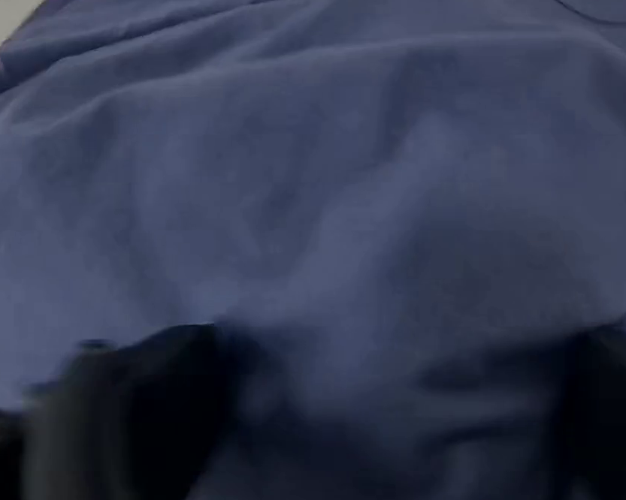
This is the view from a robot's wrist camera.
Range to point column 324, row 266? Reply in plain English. Point column 324, row 266 is at a depth of 136 mm.
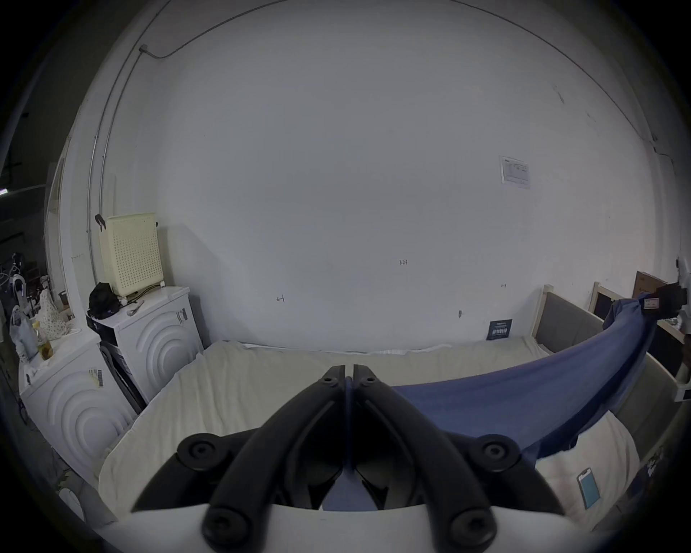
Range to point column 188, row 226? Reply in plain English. Point column 188, row 226 is at a depth of 1034 mm.
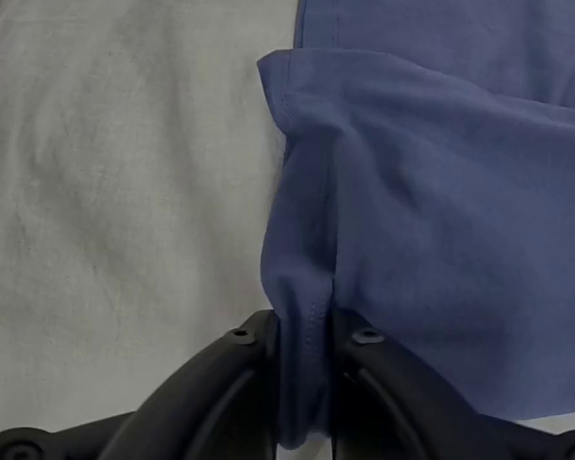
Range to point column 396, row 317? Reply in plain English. Point column 396, row 317 is at a depth of 144 mm.
